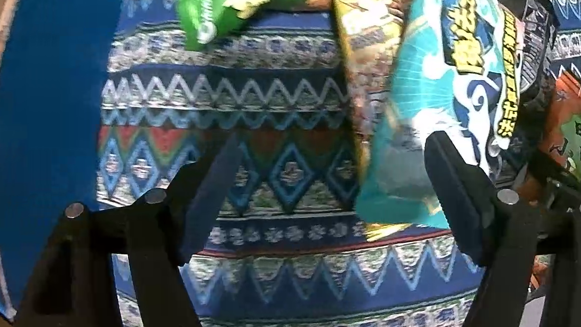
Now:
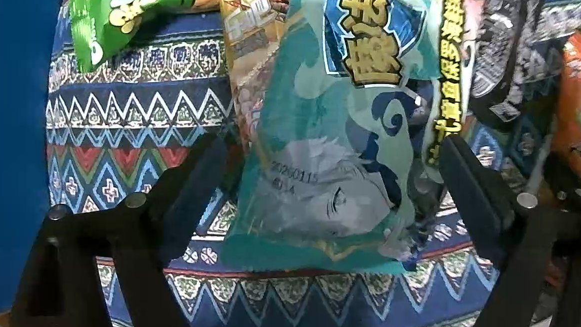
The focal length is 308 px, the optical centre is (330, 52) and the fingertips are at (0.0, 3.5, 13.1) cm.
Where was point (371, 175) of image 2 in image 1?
[466, 139]
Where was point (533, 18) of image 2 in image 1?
[552, 40]
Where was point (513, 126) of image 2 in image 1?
[537, 121]
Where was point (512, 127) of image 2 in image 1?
[537, 121]
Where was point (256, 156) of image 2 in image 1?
[387, 126]
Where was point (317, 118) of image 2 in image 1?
[437, 93]
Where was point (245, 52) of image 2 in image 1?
[363, 45]
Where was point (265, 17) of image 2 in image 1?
[384, 19]
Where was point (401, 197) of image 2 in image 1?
[480, 158]
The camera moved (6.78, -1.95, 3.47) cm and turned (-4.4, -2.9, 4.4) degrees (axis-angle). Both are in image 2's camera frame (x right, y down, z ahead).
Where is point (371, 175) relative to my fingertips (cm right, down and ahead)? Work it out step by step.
Match in image 1: (466, 139)
Lens distortion: too large to triangulate
Depth by eye ~ 11.4 cm
Right of the camera ~ 1.6 cm
Down from the camera ~ 4.9 cm
From the fingertips = (right, down, depth) - fingertips = (1.6, 4.9, 11.4) - (0.0, 3.5, 13.1) = (1.6, 1.4, -1.7) cm
If I closed now, would that point be between the fingertips? yes
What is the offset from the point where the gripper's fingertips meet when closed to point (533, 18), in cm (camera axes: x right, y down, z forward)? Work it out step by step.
Match in image 1: (552, 40)
Lens distortion: too large to triangulate
Depth by eye ~ 16.7 cm
Right of the camera ~ 13.2 cm
Down from the camera ~ -2.2 cm
From the fingertips = (right, down, depth) - fingertips = (13.2, -2.2, 16.7) - (0.0, 3.5, 13.1) = (13.2, -5.7, 3.6) cm
If I closed now, would that point be between the fingertips? no
